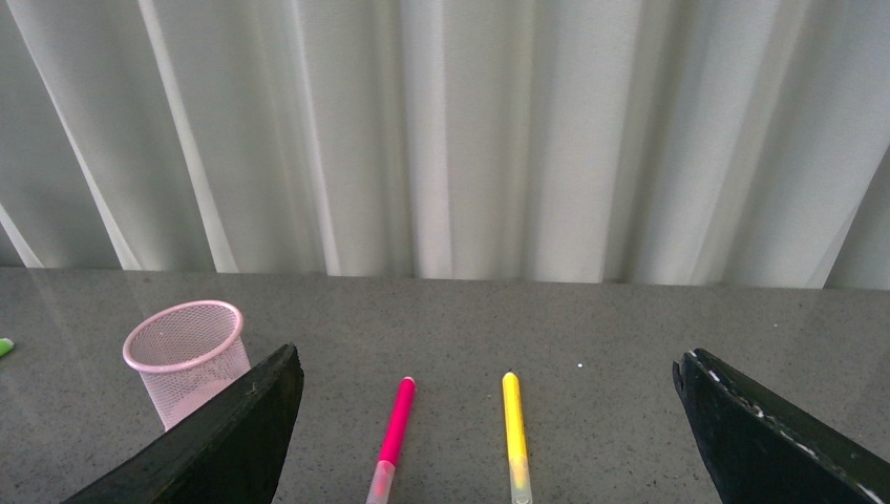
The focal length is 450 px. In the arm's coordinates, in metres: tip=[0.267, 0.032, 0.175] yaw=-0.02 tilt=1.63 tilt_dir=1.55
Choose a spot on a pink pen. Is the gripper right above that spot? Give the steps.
Pink pen: pixel (396, 432)
Going straight down, the gripper lands: below the image
Offset right in the image ≈ -0.057 m
Offset up in the image ≈ 0.203 m
Image right, in the arm's axes = (cos(yaw), sin(yaw)) = (cos(-0.02), sin(-0.02)) = (1.000, -0.020)
Image up, in the arm's axes = (-sin(yaw), cos(yaw)) = (0.020, 1.000)
Move = offset right × image right + offset up × image up = -0.057 × (1.000, -0.020) + 0.203 × (0.020, 1.000) = (-0.053, 0.204) m
Target = tip + move = (0.267, 0.032) + (-0.053, 0.204) = (0.214, 0.236) m
Length of the move = √((-0.053)² + 0.204²) = 0.211 m
Lined up (within 0.02 m)? 0.211 ≥ 0.02, so no
